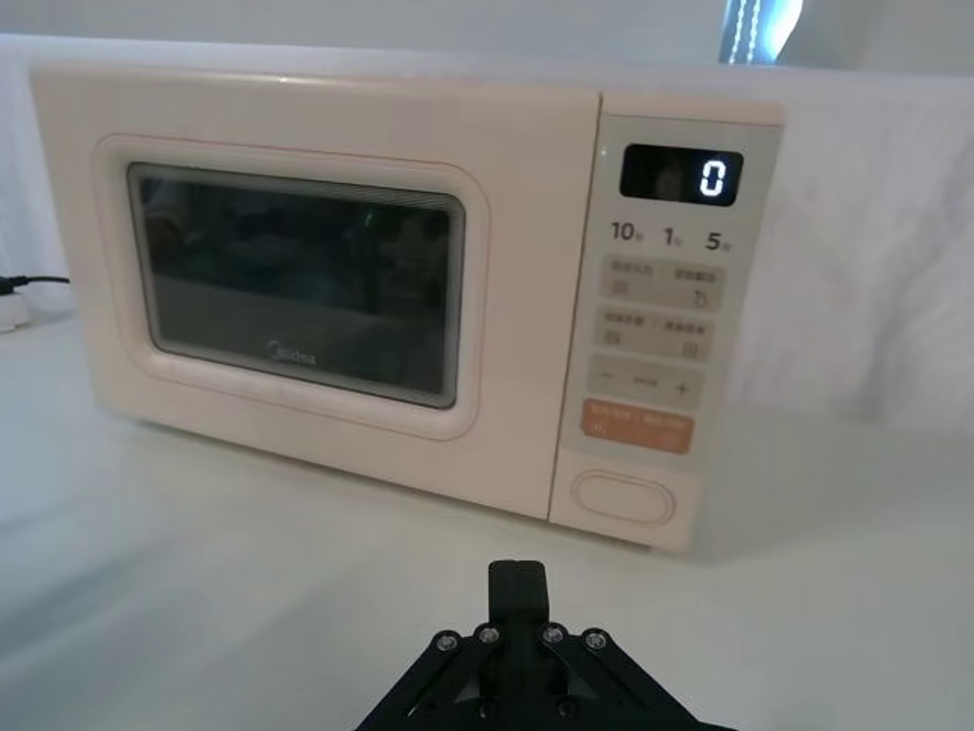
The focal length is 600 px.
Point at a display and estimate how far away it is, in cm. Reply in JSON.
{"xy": [658, 174], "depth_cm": 27.5}
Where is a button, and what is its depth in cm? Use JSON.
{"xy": [614, 495], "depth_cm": 34.0}
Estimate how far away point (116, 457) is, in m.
0.410
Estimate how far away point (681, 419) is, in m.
0.313
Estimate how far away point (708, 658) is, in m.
0.292
